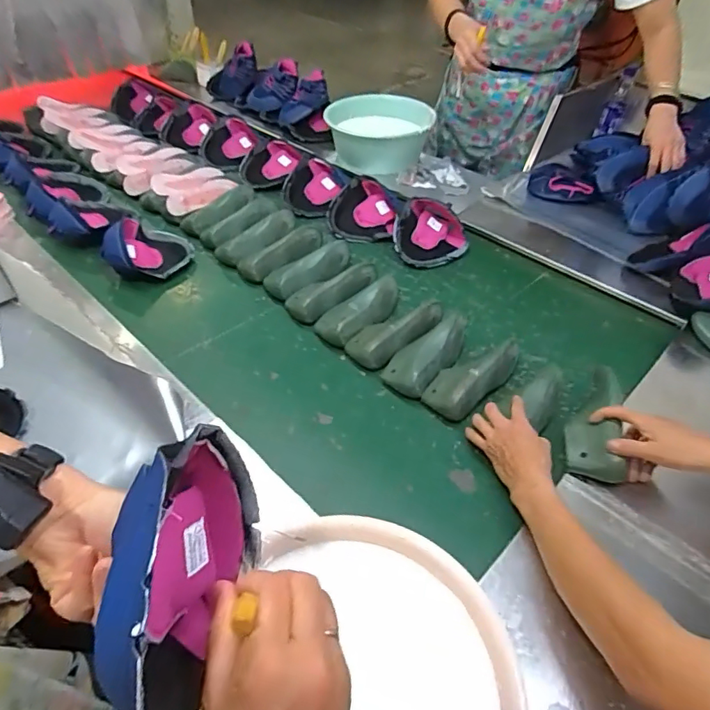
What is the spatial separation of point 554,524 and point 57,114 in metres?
1.80

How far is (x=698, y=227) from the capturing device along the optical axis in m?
1.10

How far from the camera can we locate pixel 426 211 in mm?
1243

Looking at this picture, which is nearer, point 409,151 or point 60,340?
point 60,340

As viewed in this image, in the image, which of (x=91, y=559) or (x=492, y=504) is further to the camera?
(x=492, y=504)

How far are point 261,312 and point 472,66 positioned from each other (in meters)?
0.74

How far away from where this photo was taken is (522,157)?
4.922 feet

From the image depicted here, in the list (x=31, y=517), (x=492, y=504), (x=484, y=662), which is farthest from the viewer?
(x=492, y=504)

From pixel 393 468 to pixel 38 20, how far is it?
202.8cm

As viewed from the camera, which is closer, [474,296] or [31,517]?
[31,517]

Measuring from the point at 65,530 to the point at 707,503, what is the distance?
0.87 m

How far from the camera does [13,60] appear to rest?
69.62 inches

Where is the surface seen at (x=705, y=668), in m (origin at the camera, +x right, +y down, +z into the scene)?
(0.294, 0.263, 0.429)

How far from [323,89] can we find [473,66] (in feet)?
2.15

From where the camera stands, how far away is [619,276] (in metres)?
1.13

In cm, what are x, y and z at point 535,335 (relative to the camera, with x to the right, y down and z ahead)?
(35.6, -3.8, 100.7)

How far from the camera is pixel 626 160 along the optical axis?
1.19 metres

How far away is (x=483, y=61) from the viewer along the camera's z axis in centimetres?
114.6

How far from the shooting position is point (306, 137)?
1.64 m

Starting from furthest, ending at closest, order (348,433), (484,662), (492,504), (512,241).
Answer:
1. (512,241)
2. (348,433)
3. (492,504)
4. (484,662)

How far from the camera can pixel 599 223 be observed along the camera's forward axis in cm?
127.2

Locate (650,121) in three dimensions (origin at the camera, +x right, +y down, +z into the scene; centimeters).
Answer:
(66.2, -52.3, 114.4)

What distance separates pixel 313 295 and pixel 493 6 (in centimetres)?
84.9
